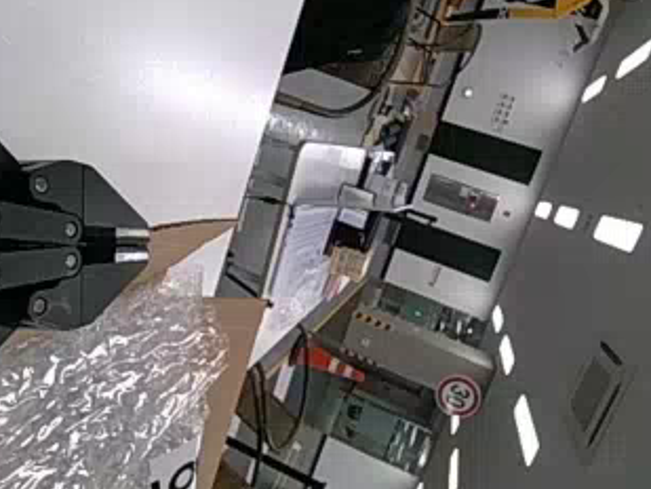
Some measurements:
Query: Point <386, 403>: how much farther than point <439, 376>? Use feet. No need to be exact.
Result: 10 ft
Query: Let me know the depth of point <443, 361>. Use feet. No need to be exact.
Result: 26 ft
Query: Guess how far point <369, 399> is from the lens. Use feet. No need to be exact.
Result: 36 ft
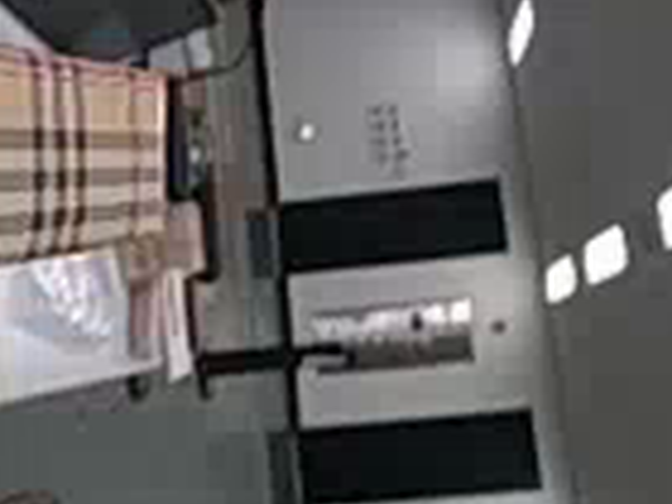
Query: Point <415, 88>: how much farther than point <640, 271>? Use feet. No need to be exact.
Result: 10 ft
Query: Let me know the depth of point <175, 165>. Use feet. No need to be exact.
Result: 5 ft
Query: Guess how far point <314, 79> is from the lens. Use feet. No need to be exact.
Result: 33 ft
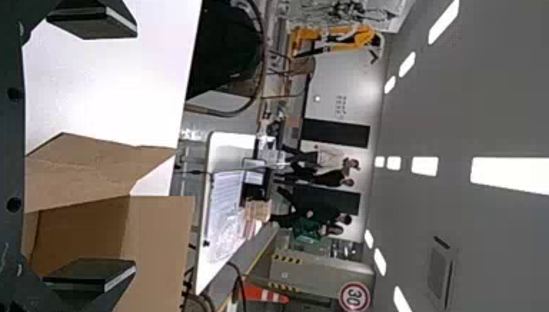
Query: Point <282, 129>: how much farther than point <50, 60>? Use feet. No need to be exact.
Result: 17 ft
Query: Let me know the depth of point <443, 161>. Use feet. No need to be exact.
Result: 14 ft
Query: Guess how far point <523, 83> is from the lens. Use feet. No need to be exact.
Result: 9 ft
